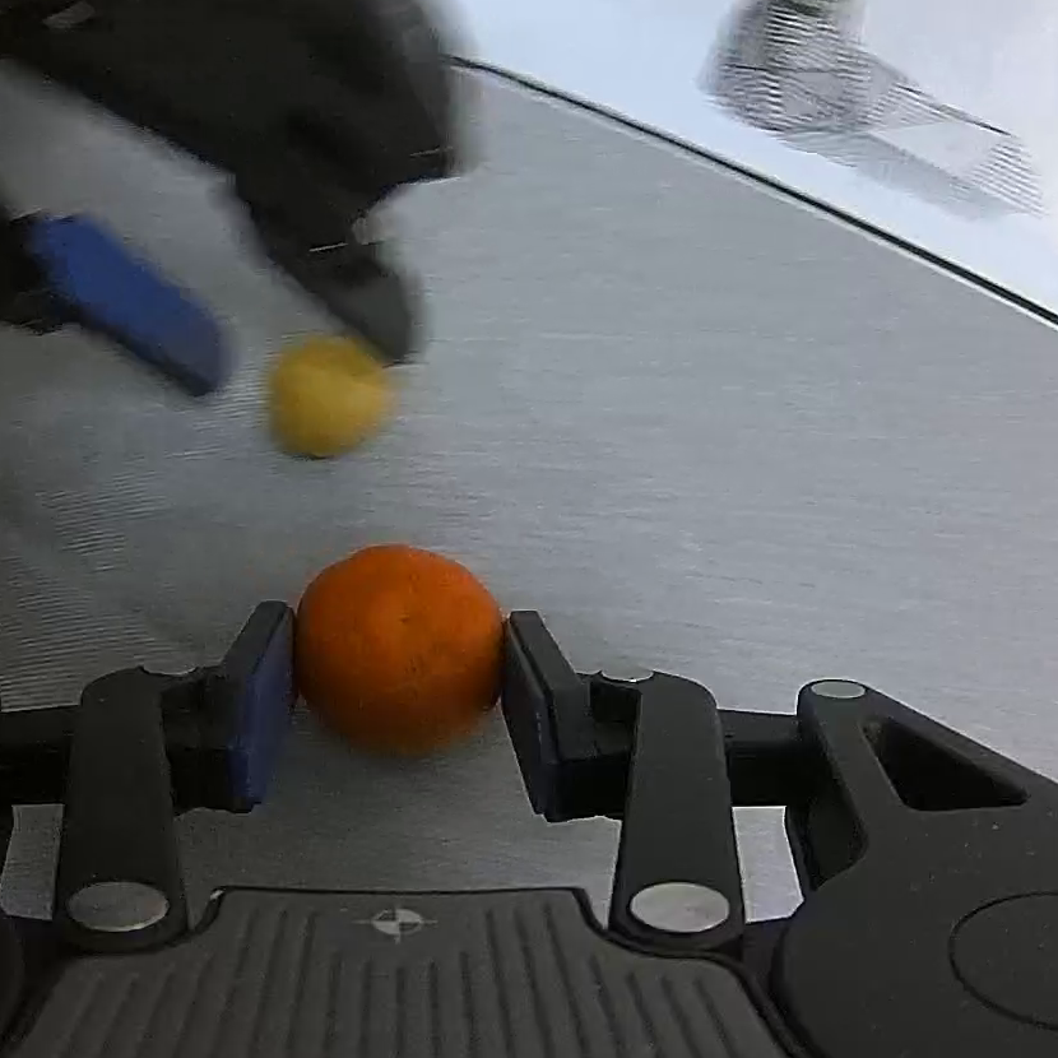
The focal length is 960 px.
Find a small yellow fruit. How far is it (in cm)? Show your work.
Location: (328, 389)
Opposite edges: (269, 397), (393, 397)
Apparent span = 393 - 269 = 124 px
Physical span ~ 2.6 cm
Distance from the camera = focal length * physical span / apparent span = 960 * 2.6 / 124 = 20.1 cm
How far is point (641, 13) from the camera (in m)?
0.321
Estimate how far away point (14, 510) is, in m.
0.203
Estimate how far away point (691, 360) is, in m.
0.235
